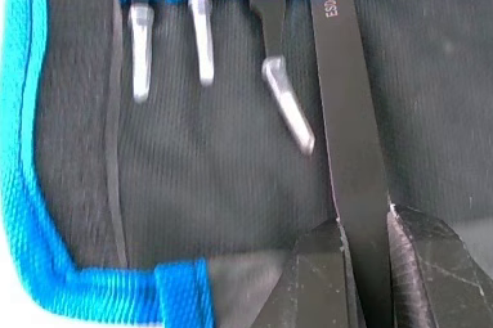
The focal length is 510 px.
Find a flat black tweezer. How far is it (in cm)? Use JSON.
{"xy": [343, 116], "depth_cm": 10.4}
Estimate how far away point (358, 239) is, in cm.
9.2
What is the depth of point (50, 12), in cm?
12.6
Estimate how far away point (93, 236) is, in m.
0.104
